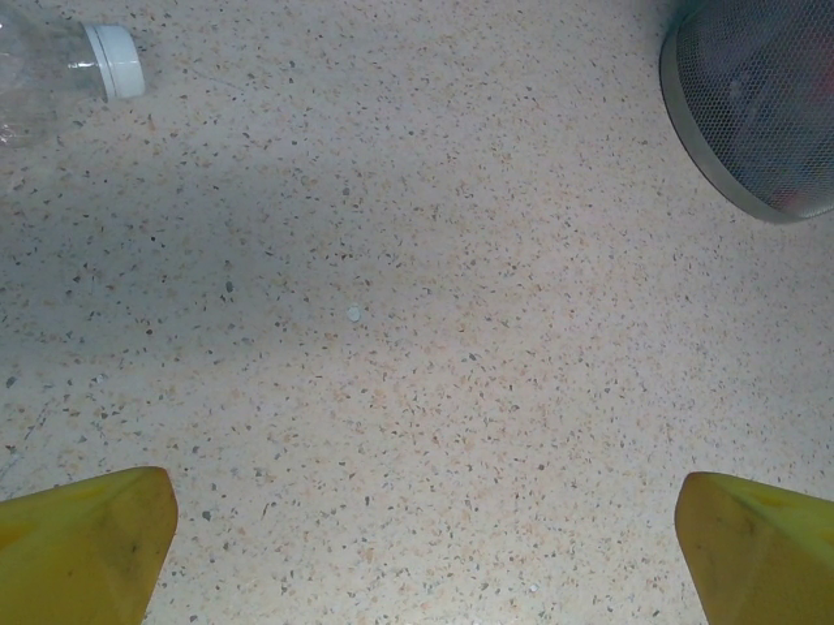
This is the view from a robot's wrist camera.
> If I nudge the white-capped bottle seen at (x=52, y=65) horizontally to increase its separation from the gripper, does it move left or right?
left
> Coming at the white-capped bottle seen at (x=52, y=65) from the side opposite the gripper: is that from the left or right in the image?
left
